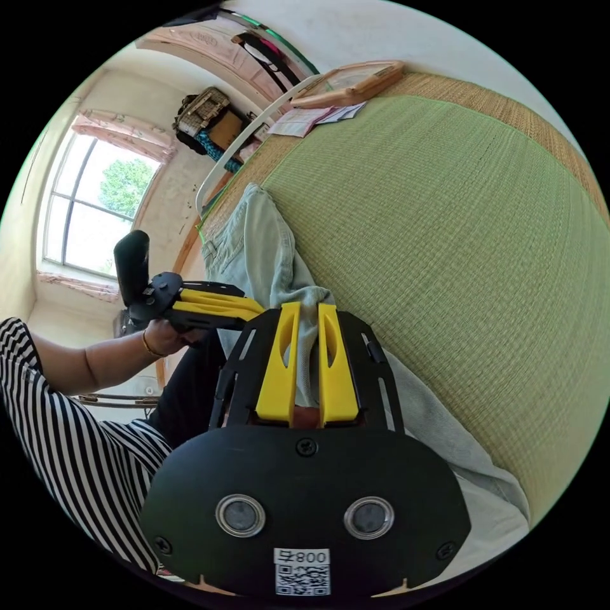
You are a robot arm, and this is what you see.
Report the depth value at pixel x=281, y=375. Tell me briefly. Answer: The estimated depth of pixel x=281, y=375 from the camera is 7.2 cm.
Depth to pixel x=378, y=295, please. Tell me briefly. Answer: Pixel x=378, y=295 is at a depth of 21.0 cm.
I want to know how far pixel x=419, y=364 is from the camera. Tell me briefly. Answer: From where the picture was taken, pixel x=419, y=364 is about 16.7 cm away.
